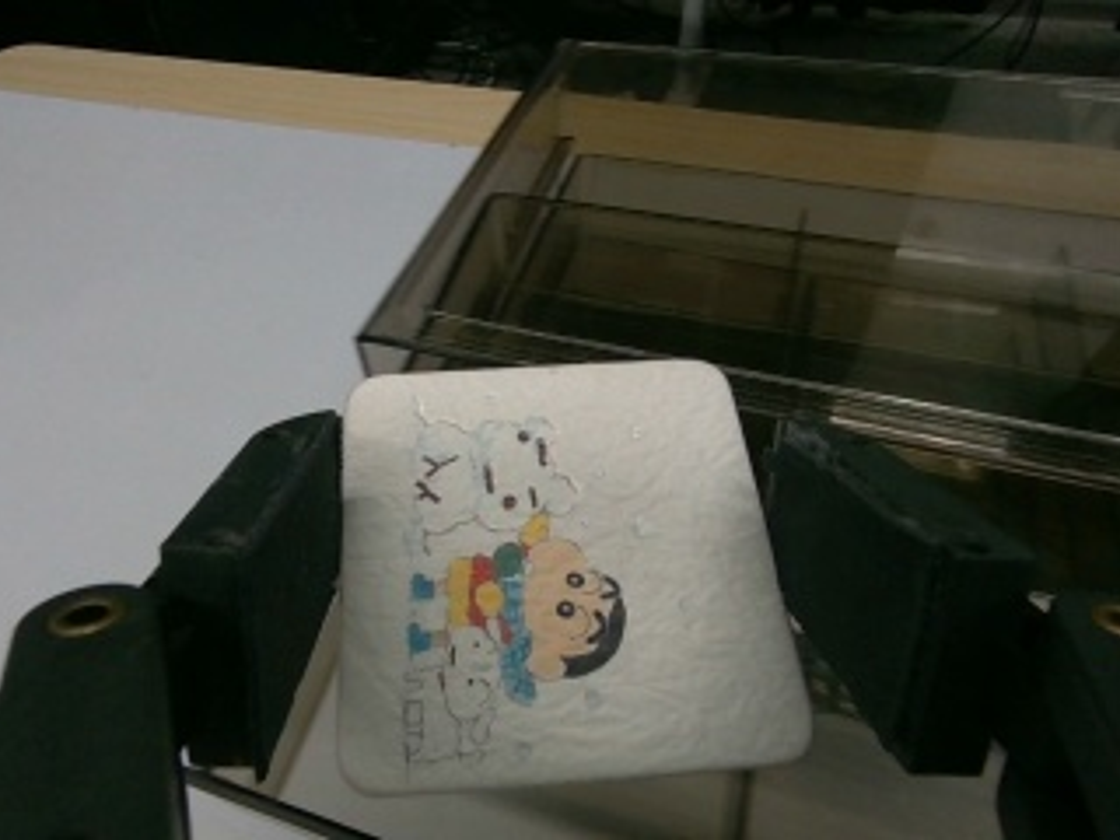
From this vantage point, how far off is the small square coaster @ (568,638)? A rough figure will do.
0.09 m
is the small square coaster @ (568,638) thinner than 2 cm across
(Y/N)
N
